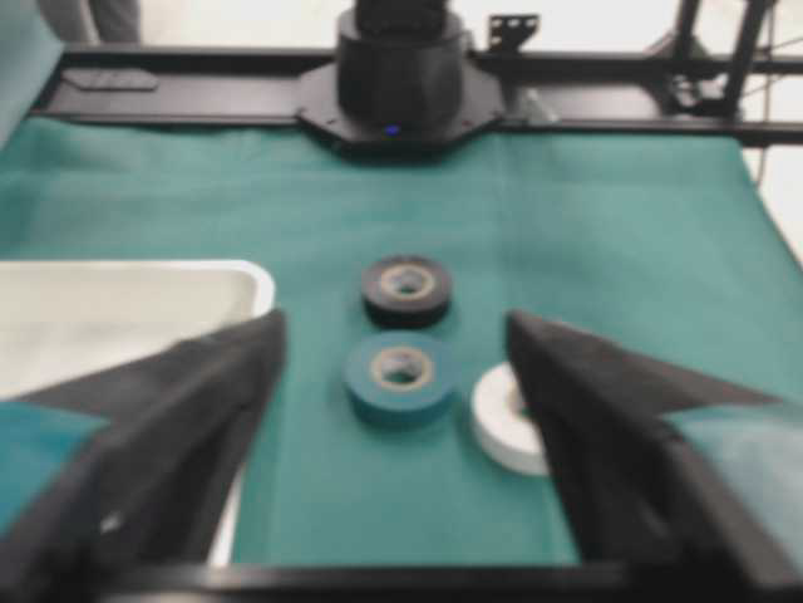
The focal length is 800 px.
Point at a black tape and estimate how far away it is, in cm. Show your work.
Location: (377, 293)
Endpoints: (361, 292), (451, 292)
Span in pixels = 451 − 361 = 90 px
Actual span ≈ 6.4 cm
Depth = focal length × actual span / span in pixels = 800 × 6.4 / 90 = 56.9 cm
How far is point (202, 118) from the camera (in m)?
0.803
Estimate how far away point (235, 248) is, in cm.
64.7
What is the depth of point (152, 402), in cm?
10.4
